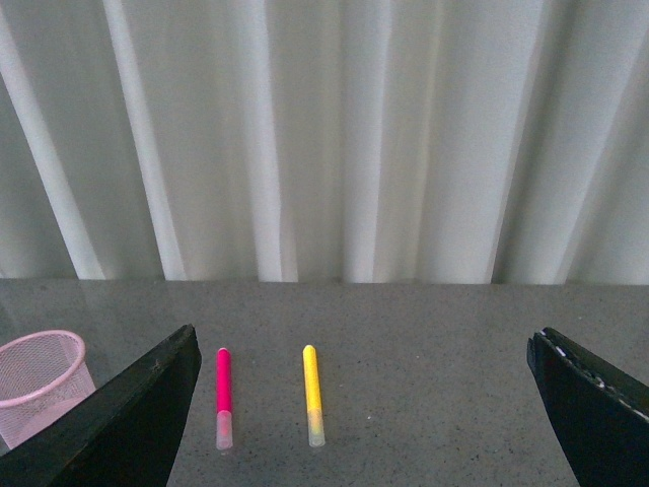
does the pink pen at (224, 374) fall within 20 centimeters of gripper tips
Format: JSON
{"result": false}
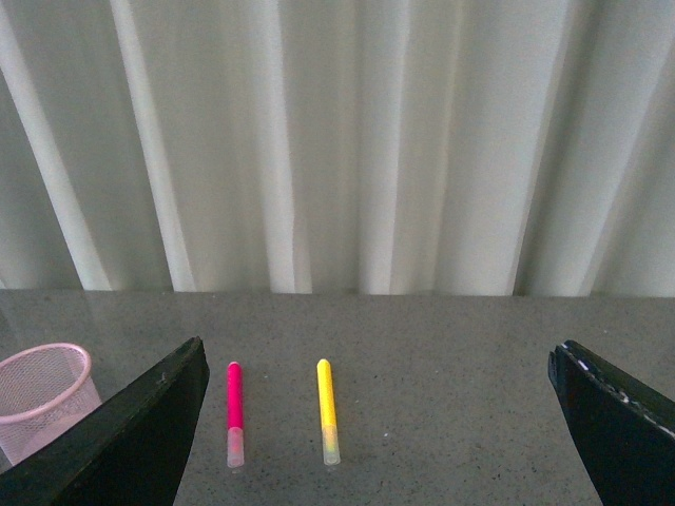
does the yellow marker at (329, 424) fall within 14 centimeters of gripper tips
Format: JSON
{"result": false}
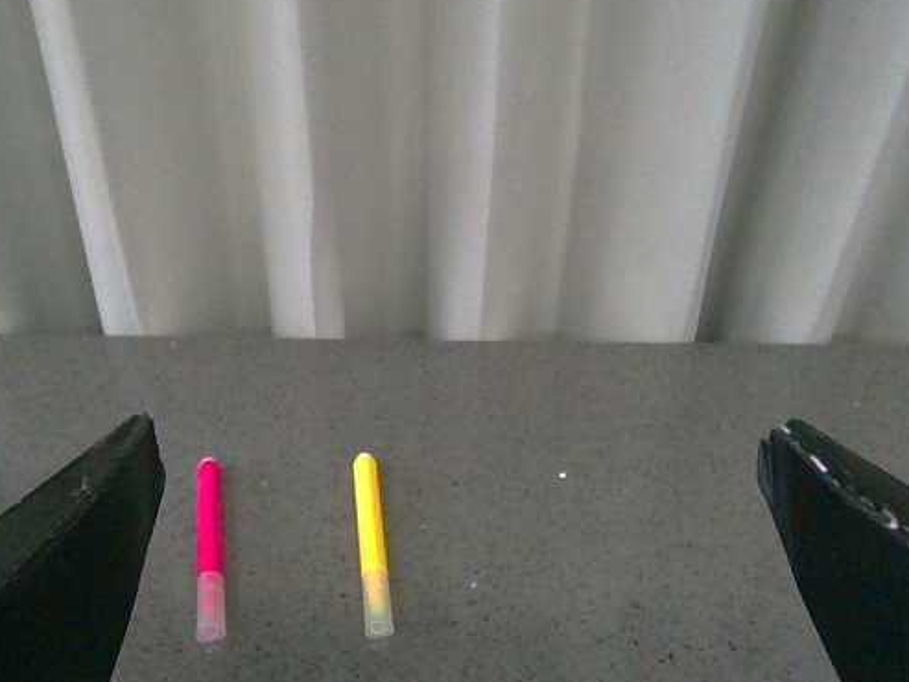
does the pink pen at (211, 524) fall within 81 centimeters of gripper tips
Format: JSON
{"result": true}
